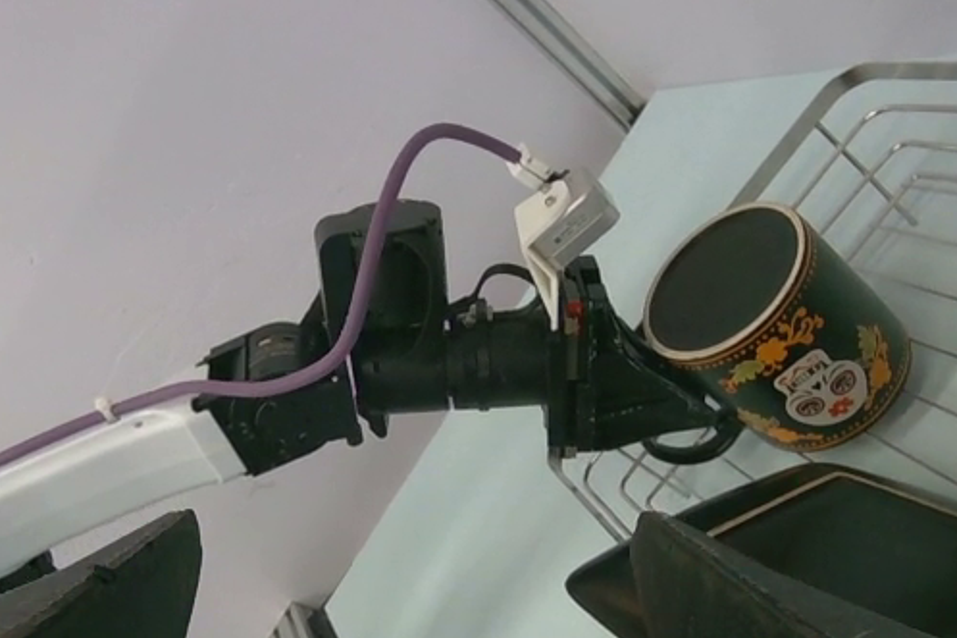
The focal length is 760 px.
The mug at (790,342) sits 38cm from the camera.
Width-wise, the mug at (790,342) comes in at 9cm.
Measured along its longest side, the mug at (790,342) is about 15cm.
